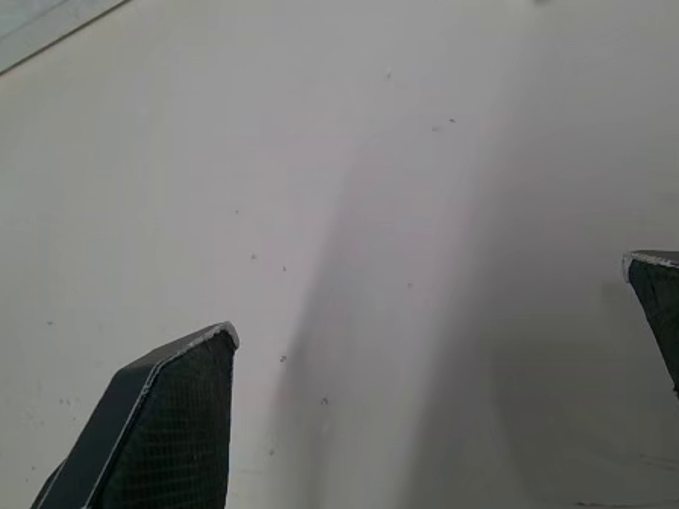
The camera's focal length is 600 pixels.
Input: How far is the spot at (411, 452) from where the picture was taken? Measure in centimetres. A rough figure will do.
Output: 12 cm.
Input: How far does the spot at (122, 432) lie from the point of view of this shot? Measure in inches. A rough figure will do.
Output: 3 in.
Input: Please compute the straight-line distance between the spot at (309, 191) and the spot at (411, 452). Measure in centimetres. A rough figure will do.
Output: 7 cm.
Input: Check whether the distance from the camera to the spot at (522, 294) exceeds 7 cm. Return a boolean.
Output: True
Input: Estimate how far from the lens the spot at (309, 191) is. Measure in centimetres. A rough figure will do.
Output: 16 cm.
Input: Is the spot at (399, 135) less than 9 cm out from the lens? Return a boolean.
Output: False
